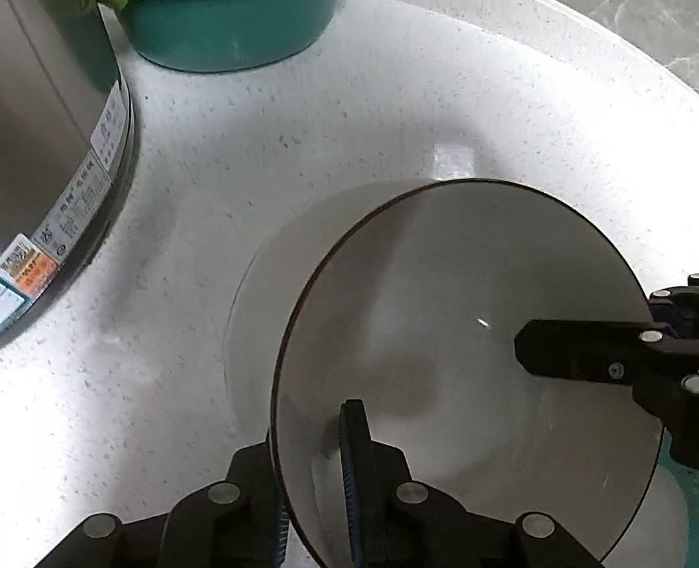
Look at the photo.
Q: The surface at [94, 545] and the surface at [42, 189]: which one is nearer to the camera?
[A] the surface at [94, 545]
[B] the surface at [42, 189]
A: A
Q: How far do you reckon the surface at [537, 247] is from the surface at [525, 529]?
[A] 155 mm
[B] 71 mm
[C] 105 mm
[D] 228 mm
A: C
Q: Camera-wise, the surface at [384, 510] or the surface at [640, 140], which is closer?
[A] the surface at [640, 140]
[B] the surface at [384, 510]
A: B
